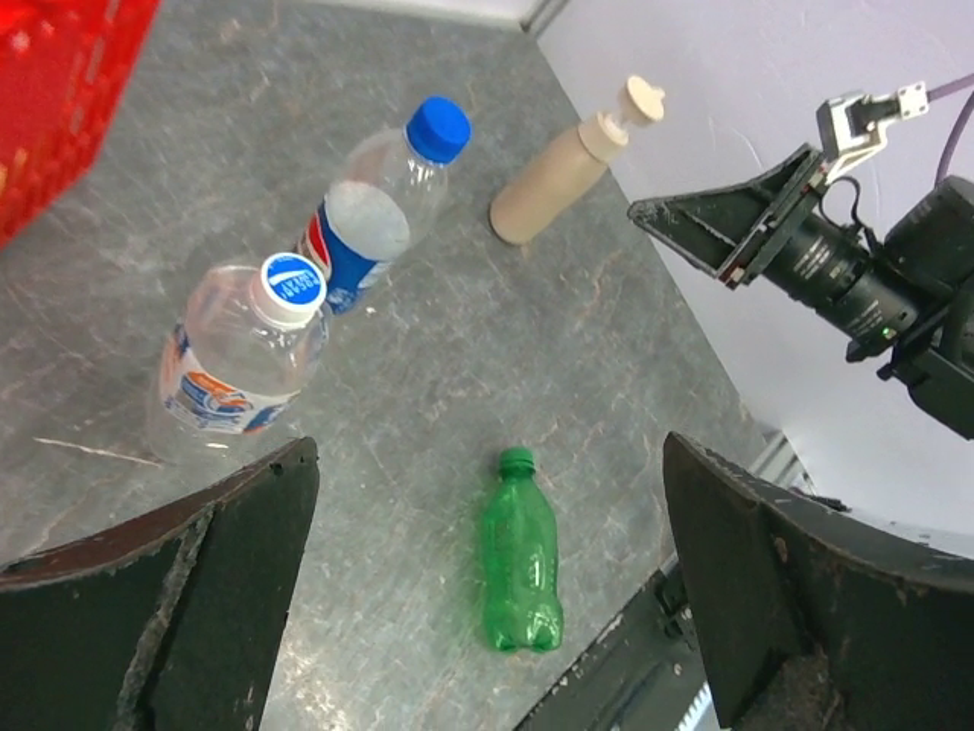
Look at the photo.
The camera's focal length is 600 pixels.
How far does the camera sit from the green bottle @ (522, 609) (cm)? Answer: ~43.9cm
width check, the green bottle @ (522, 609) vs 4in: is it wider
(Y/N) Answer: N
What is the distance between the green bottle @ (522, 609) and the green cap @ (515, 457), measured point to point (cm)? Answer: ~12.4cm
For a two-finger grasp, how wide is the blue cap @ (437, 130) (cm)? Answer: ~3.2cm
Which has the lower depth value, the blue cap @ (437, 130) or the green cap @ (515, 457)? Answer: The blue cap
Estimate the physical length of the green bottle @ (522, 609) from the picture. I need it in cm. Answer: ~15.9cm
